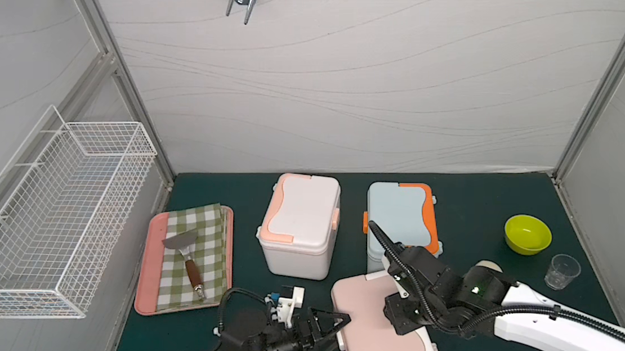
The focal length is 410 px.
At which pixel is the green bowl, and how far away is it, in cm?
(526, 234), 108.3 cm
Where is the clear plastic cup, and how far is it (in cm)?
(563, 268), 99.7 cm
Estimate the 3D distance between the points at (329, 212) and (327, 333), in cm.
32.3
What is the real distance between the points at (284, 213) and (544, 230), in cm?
66.4
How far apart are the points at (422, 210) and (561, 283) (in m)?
0.379
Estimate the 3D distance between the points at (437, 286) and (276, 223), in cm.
46.2
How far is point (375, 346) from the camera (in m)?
0.749
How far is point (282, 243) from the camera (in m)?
0.913
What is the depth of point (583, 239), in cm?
115.2
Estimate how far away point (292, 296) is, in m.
0.783
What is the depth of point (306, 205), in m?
0.964
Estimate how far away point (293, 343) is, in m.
0.714
